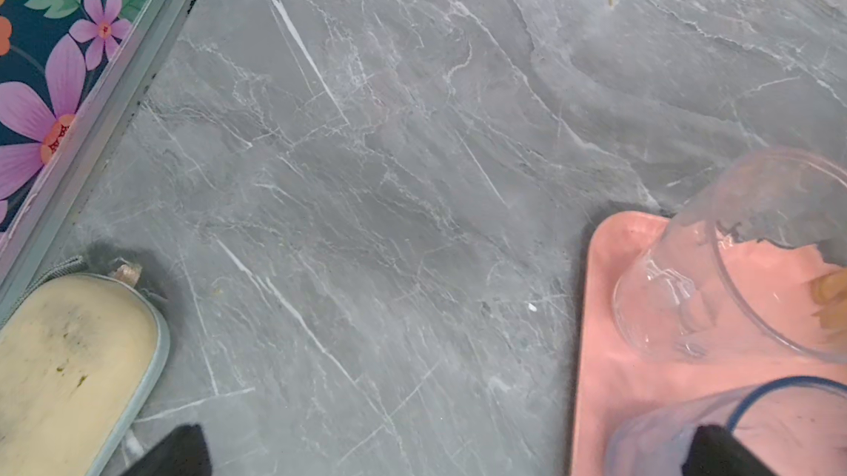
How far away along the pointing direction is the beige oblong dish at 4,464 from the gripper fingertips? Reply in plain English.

8.2 cm from the fingertips.

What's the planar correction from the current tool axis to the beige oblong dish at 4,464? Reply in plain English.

The offset is 20.5 cm left and 12.6 cm down.

